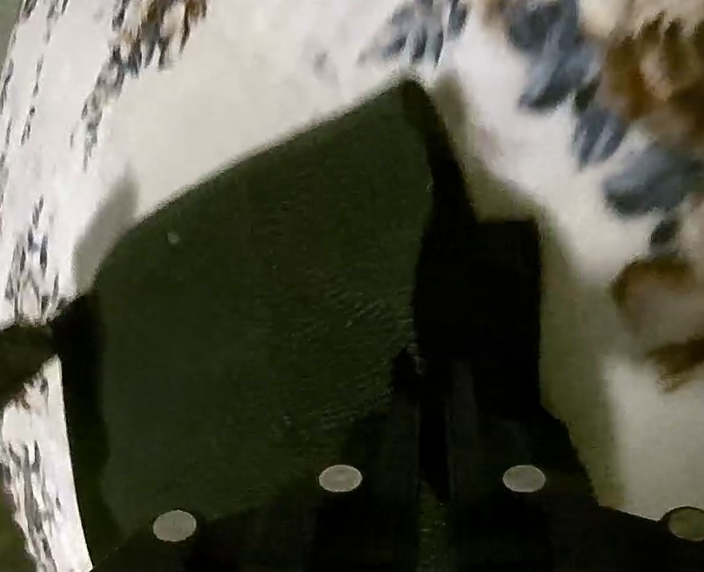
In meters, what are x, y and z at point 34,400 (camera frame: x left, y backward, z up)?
(0.340, -0.490, -0.127)

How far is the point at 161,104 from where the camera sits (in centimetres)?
32.3

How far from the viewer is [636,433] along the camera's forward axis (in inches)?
5.39

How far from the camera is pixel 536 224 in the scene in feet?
0.521

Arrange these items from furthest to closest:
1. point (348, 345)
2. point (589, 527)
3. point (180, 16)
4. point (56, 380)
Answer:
point (56, 380) > point (180, 16) > point (348, 345) > point (589, 527)

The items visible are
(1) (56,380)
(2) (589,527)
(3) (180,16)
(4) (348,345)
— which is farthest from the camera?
(1) (56,380)

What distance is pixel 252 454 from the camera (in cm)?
21.9

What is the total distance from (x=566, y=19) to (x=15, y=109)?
2.732 ft

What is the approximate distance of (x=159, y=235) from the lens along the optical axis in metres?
0.278

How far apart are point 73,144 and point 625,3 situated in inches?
18.35

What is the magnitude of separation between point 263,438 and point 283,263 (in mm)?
73

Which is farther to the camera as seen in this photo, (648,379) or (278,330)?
(278,330)

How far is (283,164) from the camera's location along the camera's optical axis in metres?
0.218

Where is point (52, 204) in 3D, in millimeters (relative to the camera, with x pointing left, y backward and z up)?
(305, -476, 72)

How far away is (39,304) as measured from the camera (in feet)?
1.605

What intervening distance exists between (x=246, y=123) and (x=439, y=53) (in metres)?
0.113

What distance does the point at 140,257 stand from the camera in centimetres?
28.9

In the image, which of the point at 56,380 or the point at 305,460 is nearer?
the point at 305,460

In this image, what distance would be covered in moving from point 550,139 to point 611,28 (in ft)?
0.138

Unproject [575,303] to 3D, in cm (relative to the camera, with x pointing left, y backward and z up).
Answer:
(-6.6, -15.1, -0.6)

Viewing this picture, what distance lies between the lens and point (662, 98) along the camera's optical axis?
0.130 meters

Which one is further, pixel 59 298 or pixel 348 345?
pixel 59 298

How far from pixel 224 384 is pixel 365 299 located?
0.290ft
